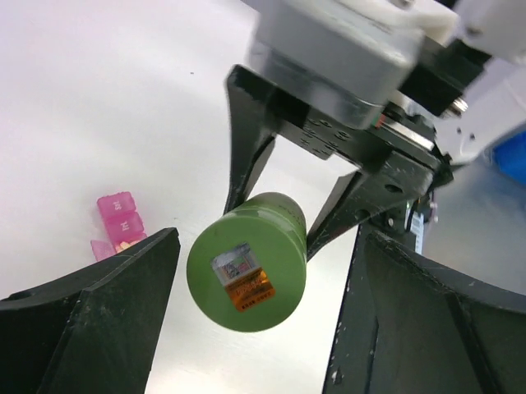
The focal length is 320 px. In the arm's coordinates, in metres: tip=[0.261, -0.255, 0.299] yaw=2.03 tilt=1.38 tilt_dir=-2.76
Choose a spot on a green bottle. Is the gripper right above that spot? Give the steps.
Green bottle: pixel (247, 262)
Going straight down, the gripper lands at: (269, 238)
Gap right in the picture ≈ -0.014 m
Gap up in the picture ≈ -0.017 m
Picture right, in the arm's axes = (cos(yaw), sin(yaw)) = (cos(2.03), sin(2.03)) = (-0.443, 0.896)
Picture up, in the arm's axes = (-sin(yaw), cos(yaw)) = (-0.896, -0.443)
Move = gap right × picture right + gap up × picture up = -0.014 × (-0.443, 0.896) + (-0.017) × (-0.896, -0.443) = (0.021, -0.005) m
Goal = tip + move = (0.261, -0.255) + (0.021, -0.005) = (0.282, -0.260) m
Distance to move = √(0.021² + (-0.005)²) = 0.022 m
Lined up (within 0.02 m)? 0.022 ≥ 0.02, so no
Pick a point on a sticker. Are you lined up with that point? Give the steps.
Sticker: pixel (247, 285)
Going straight down, the gripper lands at: (269, 238)
Gap right in the picture ≈ -0.011 m
Gap up in the picture ≈ -0.025 m
Picture right, in the arm's axes = (cos(yaw), sin(yaw)) = (cos(2.03), sin(2.03)) = (-0.443, 0.896)
Picture up, in the arm's axes = (-sin(yaw), cos(yaw)) = (-0.896, -0.443)
Move = gap right × picture right + gap up × picture up = -0.011 × (-0.443, 0.896) + (-0.025) × (-0.896, -0.443) = (0.027, 0.001) m
Goal = tip + move = (0.261, -0.255) + (0.027, 0.001) = (0.288, -0.254) m
Distance to move = √(0.027² + 0.001²) = 0.027 m
Lined up (within 0.02 m)? 0.027 ≥ 0.02, so no
